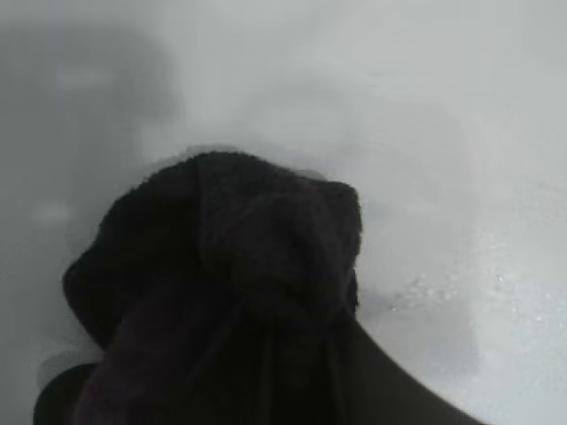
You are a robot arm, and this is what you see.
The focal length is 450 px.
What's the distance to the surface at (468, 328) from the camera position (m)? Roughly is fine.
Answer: 0.15 metres.
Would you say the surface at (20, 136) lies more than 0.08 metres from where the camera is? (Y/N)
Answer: Y.
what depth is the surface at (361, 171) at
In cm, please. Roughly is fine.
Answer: 15 centimetres.
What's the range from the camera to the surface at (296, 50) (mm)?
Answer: 151 millimetres.
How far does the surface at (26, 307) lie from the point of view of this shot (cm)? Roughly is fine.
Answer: 15 centimetres.
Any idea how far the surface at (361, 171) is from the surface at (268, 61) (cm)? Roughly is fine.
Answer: 5 centimetres.
